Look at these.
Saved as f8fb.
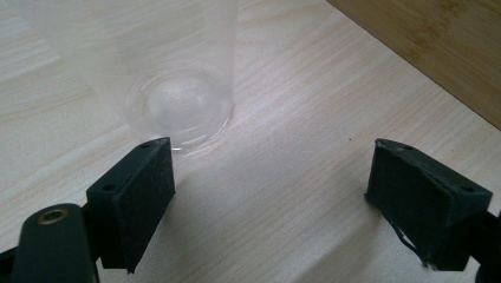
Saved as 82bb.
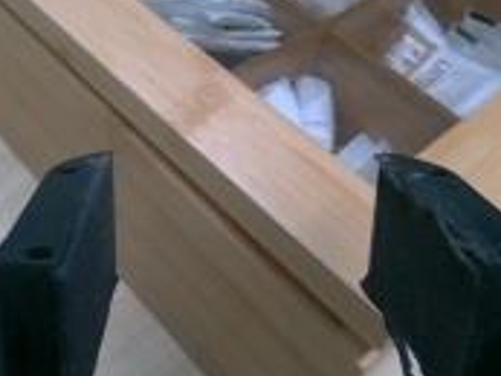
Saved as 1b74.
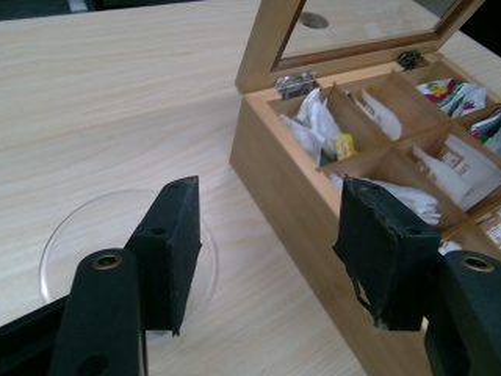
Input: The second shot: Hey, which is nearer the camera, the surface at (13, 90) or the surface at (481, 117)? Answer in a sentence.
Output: I'd say the surface at (481, 117).
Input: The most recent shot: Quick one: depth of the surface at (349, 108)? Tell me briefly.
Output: Close to 10.5 inches.
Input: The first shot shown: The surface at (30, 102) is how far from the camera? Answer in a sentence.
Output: Its depth is about 4.9 inches.
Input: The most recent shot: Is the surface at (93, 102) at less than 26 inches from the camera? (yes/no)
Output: yes
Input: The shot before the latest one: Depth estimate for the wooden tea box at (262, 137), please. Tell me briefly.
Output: Roughly 5.7 inches from the viewpoint.
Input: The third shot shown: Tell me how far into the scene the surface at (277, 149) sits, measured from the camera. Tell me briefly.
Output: About 9.0 inches from the camera.
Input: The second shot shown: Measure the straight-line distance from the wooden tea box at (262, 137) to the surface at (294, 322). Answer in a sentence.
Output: It's about 1.7 inches.
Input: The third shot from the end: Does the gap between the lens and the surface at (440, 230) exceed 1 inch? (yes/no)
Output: yes
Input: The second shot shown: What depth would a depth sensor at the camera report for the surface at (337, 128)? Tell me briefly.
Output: Maybe 8.3 inches.
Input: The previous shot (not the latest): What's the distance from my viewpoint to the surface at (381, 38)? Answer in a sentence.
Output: It's roughly 9.0 inches from the lens.
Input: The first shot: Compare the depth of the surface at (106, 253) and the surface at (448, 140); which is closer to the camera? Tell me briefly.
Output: Should be the surface at (106, 253).
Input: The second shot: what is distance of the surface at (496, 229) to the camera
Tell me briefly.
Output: 3.1 inches.
